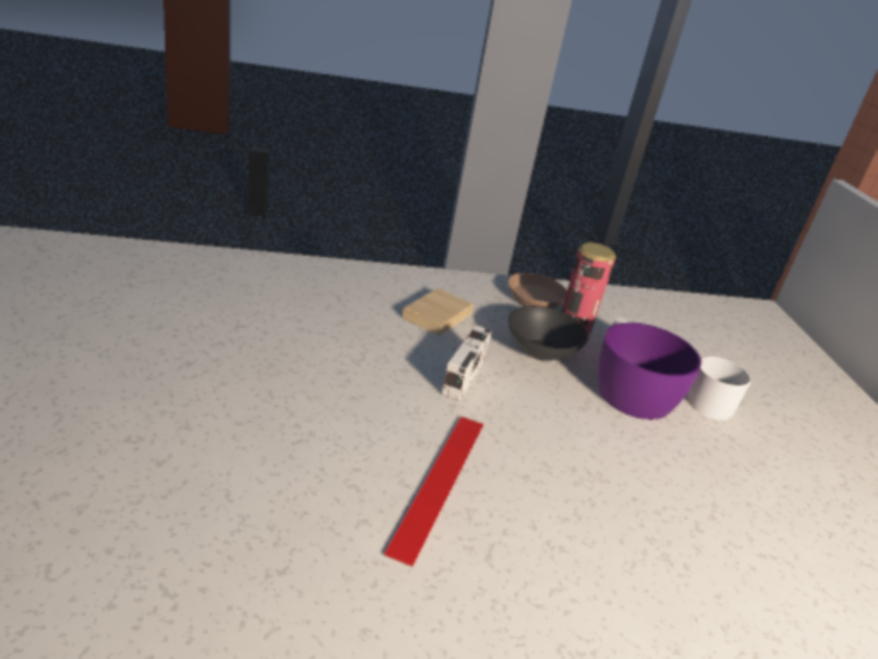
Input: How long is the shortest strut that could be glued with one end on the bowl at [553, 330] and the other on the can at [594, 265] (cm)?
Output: 2 cm
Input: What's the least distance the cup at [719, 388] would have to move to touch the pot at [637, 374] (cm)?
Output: 1 cm
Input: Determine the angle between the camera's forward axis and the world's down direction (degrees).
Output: 59 degrees
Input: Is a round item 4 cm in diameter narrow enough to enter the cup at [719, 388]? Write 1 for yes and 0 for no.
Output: 1
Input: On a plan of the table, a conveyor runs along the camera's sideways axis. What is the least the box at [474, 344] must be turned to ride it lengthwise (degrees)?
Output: 69 degrees
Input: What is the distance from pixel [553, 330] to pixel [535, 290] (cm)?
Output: 14 cm
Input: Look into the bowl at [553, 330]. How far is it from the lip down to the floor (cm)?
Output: 4 cm
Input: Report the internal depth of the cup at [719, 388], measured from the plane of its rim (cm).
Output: 5 cm
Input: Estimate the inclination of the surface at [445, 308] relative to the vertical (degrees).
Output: 89 degrees
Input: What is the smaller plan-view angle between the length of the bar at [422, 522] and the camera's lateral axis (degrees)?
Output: 70 degrees
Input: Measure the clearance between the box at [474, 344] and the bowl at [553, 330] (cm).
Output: 4 cm
